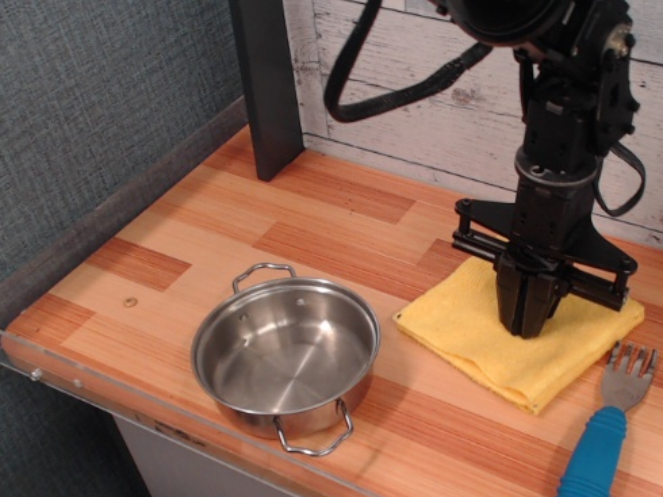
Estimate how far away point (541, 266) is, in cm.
44.2
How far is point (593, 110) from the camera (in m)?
0.374
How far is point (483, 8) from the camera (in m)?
0.287
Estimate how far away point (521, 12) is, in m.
0.280
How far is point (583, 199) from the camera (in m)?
0.423
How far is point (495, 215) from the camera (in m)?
0.442
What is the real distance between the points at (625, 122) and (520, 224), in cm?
7.2
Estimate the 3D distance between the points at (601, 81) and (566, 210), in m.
0.072
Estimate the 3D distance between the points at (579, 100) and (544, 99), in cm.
1.6
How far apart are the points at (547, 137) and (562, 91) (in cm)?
2.2
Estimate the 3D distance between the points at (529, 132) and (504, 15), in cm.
11.0
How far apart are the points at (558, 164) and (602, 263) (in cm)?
6.0
